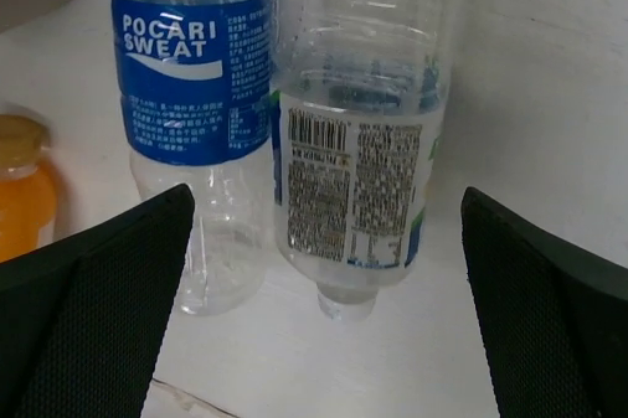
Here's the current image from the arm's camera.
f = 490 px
Estimate how far the orange bottle at pixel [3, 196] sits to the left or right of the gripper tips. I need it in inches.
=> 7.8 inches left.
The orange bottle at pixel [3, 196] is how far from the camera in inches?
=> 11.3 inches.
Where does the blue-labelled bottle at pixel [190, 10] sit, left or right, with respect to the gripper?
=> Left.
Tell me whether the jaws would still fall short of the blue-labelled bottle at pixel [190, 10] once pushed 6 inches along their axis. (Y/N)
=> N.
